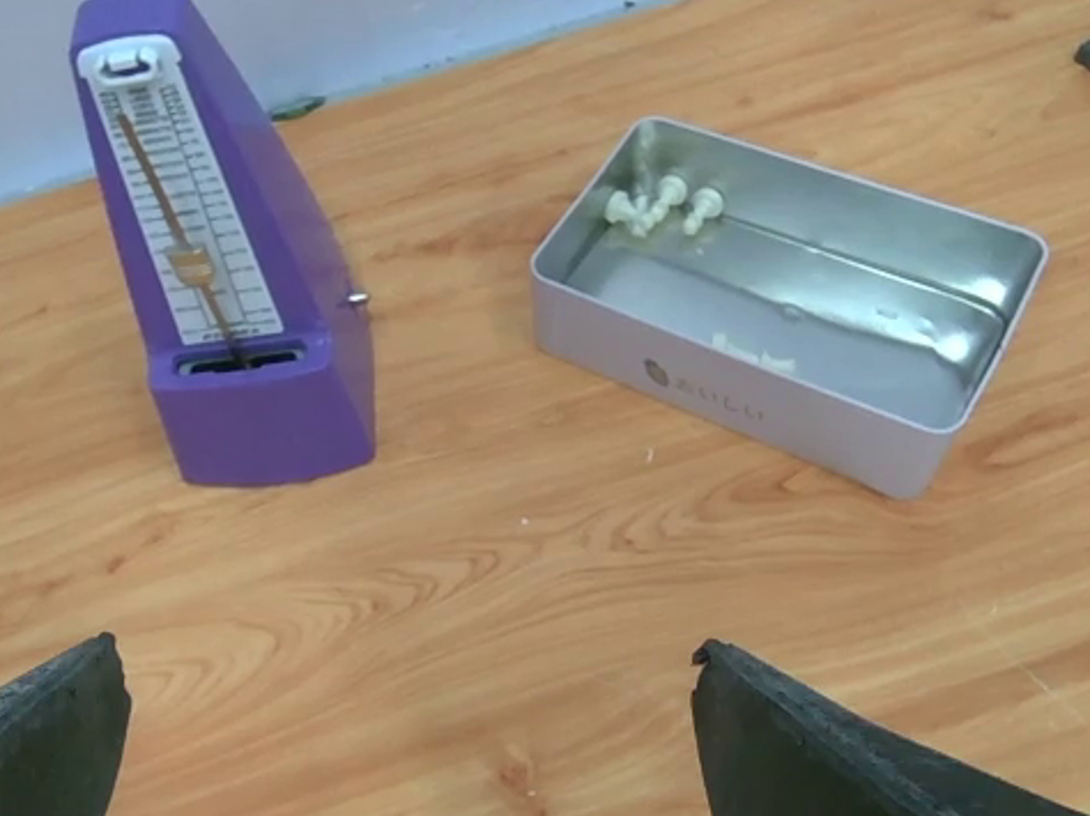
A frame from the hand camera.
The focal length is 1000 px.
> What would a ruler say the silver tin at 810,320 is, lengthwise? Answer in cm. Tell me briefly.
Approximately 20.1cm.
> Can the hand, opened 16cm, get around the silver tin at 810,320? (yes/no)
Yes.
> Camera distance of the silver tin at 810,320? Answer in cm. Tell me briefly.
46.5cm, roughly.
